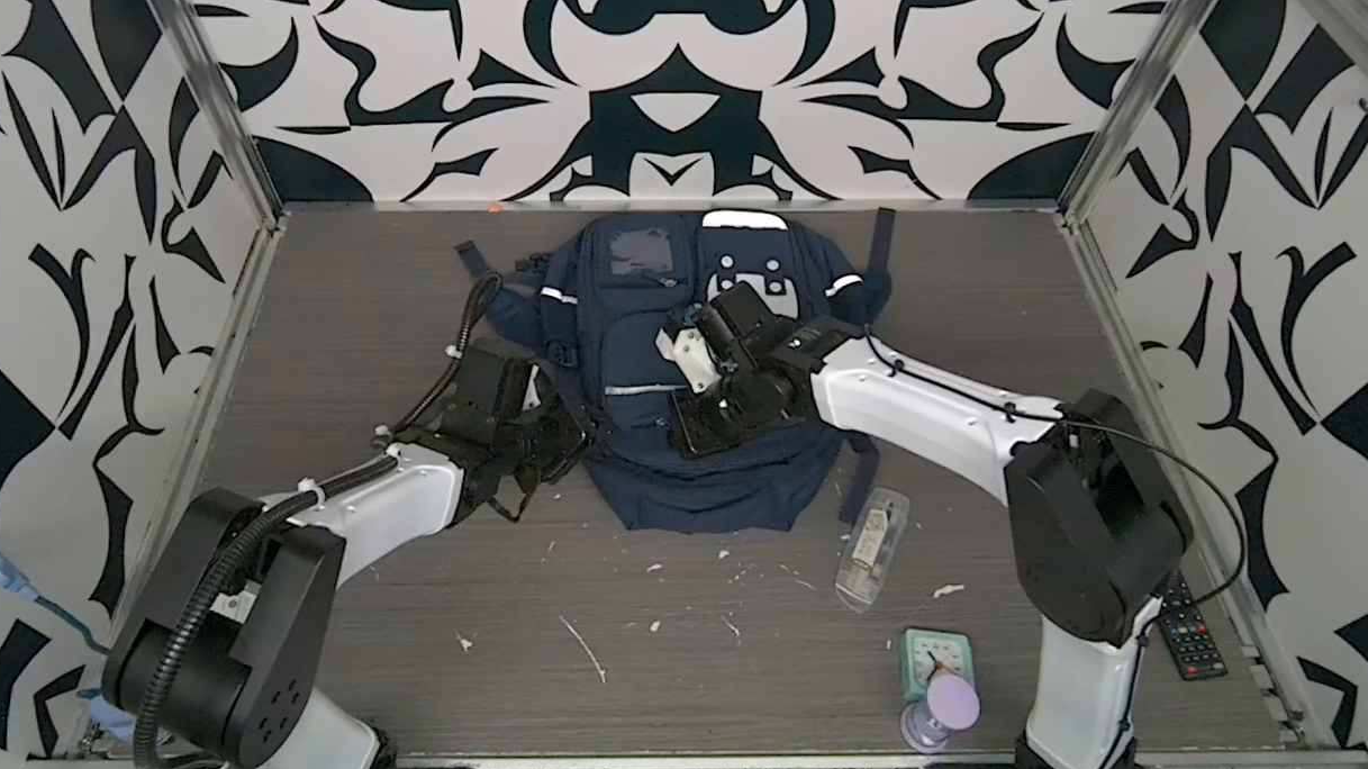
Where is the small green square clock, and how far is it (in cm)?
(927, 653), 82.8 cm
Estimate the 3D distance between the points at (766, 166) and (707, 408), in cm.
54.3
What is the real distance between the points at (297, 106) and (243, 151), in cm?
10.4
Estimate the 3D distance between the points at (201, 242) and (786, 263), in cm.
76.1
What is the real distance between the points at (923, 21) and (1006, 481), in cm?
73.0
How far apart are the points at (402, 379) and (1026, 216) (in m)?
0.971
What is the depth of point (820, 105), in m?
1.177
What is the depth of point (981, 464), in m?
0.554
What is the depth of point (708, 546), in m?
0.918
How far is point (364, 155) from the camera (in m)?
1.219
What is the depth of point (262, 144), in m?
1.200
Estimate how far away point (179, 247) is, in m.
1.060
